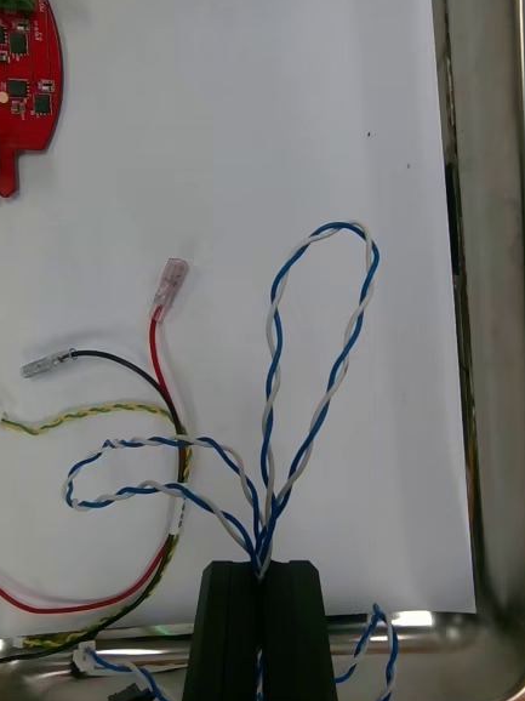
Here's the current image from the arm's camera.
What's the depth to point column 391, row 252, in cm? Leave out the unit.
16.3

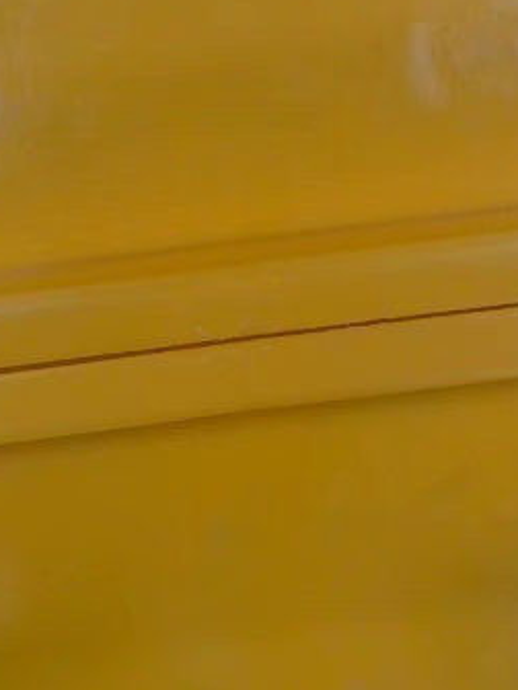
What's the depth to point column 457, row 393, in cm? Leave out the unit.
23.9

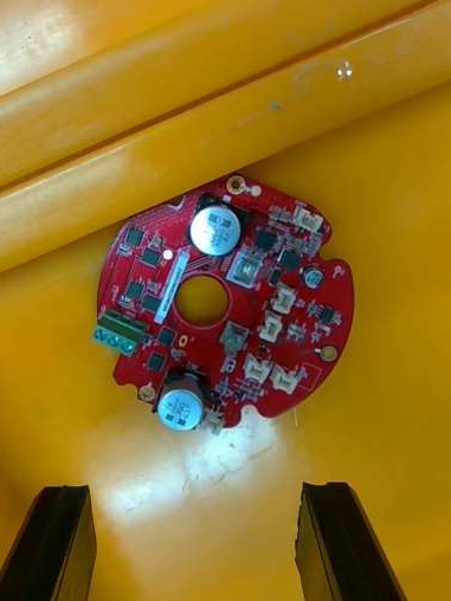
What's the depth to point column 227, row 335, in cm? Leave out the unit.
16.7

